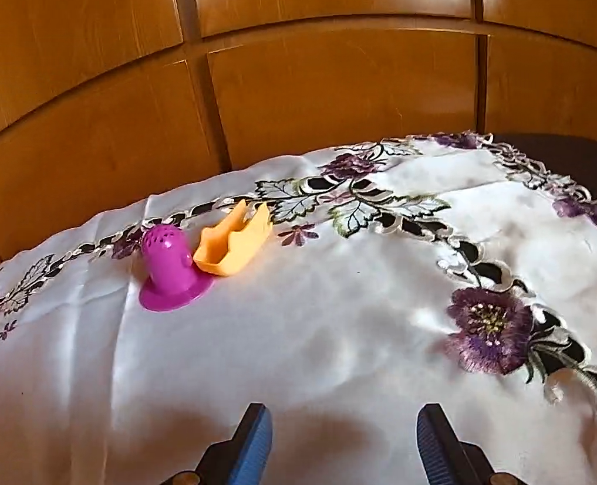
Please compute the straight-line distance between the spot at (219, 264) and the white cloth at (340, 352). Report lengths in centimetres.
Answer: 9.8cm.
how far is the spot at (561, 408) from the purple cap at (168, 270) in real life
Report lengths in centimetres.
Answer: 22.8cm.
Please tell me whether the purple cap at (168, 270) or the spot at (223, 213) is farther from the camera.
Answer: The spot at (223, 213).
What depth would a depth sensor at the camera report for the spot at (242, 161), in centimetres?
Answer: 46.4cm.
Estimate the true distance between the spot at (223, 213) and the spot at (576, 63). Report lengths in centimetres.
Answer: 66.0cm.
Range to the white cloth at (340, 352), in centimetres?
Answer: 16.6cm.
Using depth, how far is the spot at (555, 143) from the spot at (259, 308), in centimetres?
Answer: 46.4cm.
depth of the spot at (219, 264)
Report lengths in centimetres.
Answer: 22.3cm.
